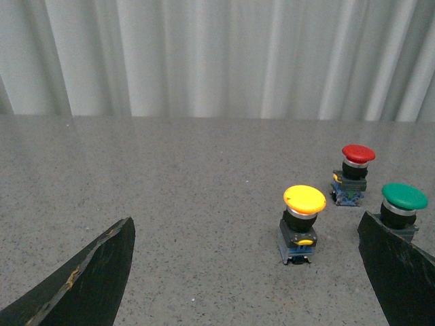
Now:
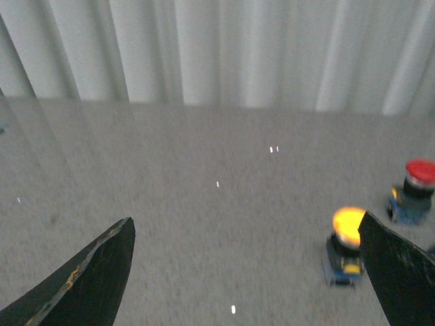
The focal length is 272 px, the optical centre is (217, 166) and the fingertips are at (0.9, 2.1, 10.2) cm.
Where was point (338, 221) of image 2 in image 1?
[288, 197]
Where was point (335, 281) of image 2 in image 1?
[291, 260]
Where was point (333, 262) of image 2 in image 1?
[287, 238]
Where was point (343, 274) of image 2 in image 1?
[298, 249]
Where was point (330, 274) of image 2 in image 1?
[286, 252]
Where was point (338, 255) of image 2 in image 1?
[291, 231]
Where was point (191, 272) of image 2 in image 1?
[145, 269]
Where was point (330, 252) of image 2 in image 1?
[284, 231]
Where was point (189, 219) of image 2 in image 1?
[142, 219]
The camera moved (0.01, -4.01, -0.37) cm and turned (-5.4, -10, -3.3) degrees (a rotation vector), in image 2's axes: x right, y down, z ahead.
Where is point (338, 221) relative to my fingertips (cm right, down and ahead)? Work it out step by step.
In image 1: (288, 197)
Lens distortion: small
Without the rotation = (288, 197) rotated by (5.4, 10, 3.3) degrees = (340, 178)
Disparity in y = 178 − 221 = -43 px
Pixels from centre = 178 − 166 = 12 px
Depth = (focal length × move down − pixels from centre × move ahead) / disparity = (272 × (-4.01) − 12 × (-0.37)) / (-43) = (-1090.72 − (-4.44)) / (-43) = -1086.28 / (-43) = 25.3 cm
Right of the camera = (x − centre x) × depth / focal length = (338 − 217) × 25.3 / 272 = 11.3 cm
Down from the camera = (y − centre y) × depth / focal length = (221 − 166) × 25.3 / 272 = 5.1 cm
Offset = (right, down, depth) − fingertips = (11.3, 5.1, 25.3) − (0.9, 2.1, 10.2) = (10.4, 3.0, 15.1) cm
If I closed now, would that point be between the fingertips? no
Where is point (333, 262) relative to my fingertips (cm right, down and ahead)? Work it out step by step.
In image 1: (287, 238)
Lens distortion: small
Without the rotation = (287, 238) rotated by (5.4, 10, 3.3) degrees = (335, 220)
Disparity in y = 220 − 262 = -42 px
Pixels from centre = 220 − 166 = 54 px
Depth = (focal length × move down − pixels from centre × move ahead) / disparity = (272 × (-4.01) − 54 × (-0.37)) / (-42) = (-1090.72 − (-19.98)) / (-42) = -1070.74 / (-42) = 25.5 cm
Right of the camera = (x − centre x) × depth / focal length = (333 − 217) × 25.5 / 272 = 10.9 cm
Down from the camera = (y − centre y) × depth / focal length = (262 − 166) × 25.5 / 272 = 9.0 cm
Offset = (right, down, depth) − fingertips = (10.9, 9.0, 25.5) − (0.9, 2.1, 10.2) = (10.0, 6.9, 15.3) cm
If I closed now, would that point be between the fingertips? no
